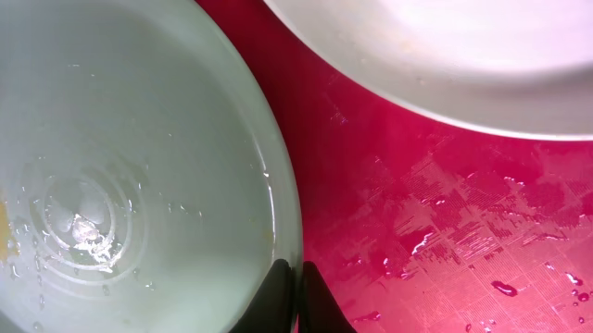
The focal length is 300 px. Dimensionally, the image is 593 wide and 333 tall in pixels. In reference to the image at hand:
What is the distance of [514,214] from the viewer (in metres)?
0.094

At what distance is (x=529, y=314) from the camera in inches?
3.88

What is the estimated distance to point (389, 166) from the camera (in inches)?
3.86

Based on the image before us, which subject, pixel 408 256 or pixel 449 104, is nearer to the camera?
pixel 449 104

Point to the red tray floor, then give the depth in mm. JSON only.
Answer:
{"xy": [445, 241], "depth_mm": 99}

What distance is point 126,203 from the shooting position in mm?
117

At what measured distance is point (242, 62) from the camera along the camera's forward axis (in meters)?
0.100

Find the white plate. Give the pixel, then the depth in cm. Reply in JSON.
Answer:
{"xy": [445, 55], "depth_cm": 8.7}

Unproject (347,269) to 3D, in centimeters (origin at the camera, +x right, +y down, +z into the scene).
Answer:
(1.9, 3.7, 10.7)

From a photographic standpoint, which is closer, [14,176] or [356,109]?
[356,109]

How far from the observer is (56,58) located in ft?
0.361

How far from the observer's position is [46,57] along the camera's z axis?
111 millimetres

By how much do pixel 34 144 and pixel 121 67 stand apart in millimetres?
51

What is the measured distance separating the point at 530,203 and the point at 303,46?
0.087 meters

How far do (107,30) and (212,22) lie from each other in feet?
0.128

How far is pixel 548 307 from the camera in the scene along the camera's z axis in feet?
0.318

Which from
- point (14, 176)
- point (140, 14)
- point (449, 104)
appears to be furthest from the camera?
point (14, 176)

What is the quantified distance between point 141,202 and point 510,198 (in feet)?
0.422

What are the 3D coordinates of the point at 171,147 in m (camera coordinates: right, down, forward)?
(-0.044, -0.006, 0.109)
